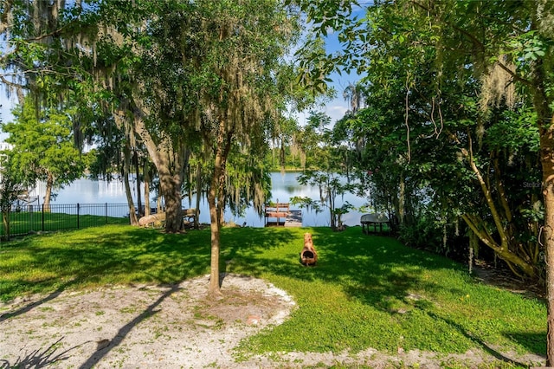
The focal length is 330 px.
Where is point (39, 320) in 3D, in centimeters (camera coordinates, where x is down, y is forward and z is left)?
(210, 510, 366)

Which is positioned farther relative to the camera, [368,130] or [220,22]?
[368,130]

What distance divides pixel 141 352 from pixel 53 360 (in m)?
0.98

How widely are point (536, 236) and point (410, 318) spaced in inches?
148

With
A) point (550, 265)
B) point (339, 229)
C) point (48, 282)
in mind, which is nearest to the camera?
point (550, 265)

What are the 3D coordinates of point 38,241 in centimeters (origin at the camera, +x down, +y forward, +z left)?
(199, 1160, 835)

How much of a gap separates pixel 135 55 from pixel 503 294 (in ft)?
28.0

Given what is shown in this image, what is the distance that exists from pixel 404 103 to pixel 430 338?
14.9ft

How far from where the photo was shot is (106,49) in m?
6.41

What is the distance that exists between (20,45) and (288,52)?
184 inches

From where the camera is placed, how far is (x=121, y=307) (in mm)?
5797

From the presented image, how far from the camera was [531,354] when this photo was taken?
4250mm

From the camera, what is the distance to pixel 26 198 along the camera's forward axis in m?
21.3

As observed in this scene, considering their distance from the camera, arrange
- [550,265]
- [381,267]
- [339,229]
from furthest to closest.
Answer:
[339,229] > [381,267] > [550,265]

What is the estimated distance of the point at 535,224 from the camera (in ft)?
23.2

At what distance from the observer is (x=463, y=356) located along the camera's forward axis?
423 cm

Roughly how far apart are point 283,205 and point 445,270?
48.5ft

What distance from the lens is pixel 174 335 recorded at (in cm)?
477

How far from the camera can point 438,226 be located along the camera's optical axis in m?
8.33

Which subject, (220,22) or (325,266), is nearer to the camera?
(220,22)

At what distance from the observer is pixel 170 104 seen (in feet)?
22.5

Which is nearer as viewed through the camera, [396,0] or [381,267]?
[396,0]

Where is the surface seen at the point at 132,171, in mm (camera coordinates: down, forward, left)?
(-774, 20422, 8888)
